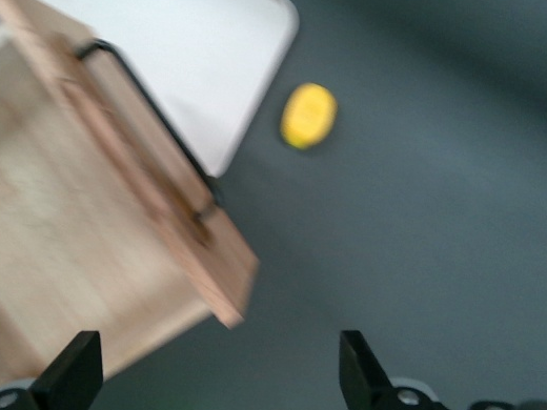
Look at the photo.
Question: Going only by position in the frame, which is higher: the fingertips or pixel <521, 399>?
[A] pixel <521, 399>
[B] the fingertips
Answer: [B]

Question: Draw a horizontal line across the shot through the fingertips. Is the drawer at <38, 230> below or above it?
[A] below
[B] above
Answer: [B]

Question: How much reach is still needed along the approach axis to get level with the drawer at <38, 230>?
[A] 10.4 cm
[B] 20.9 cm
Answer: [B]

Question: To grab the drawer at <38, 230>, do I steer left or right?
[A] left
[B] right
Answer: [A]

